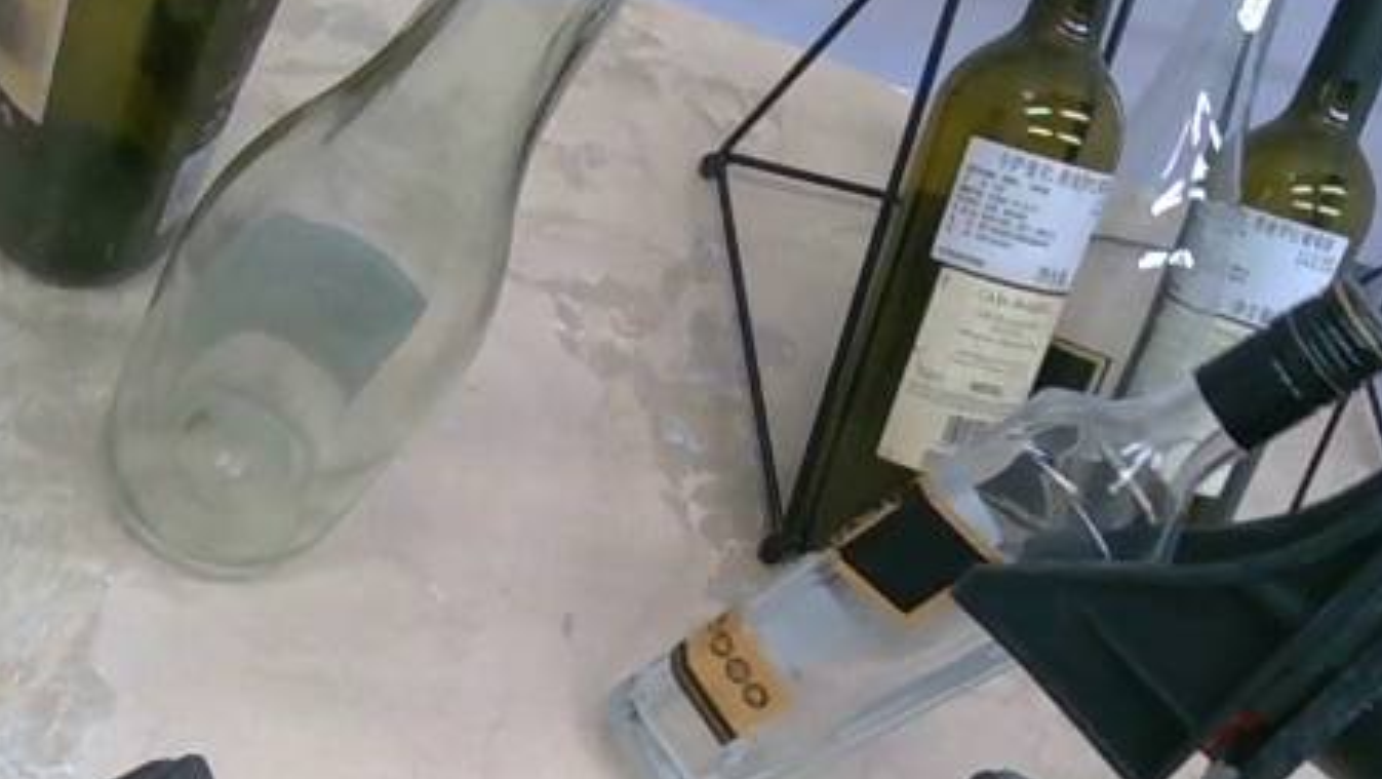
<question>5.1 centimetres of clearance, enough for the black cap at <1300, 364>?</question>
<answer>yes</answer>
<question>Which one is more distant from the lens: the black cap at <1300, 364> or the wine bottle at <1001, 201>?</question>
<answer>the wine bottle</answer>
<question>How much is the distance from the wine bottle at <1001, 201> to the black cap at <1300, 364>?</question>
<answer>15.6 centimetres</answer>
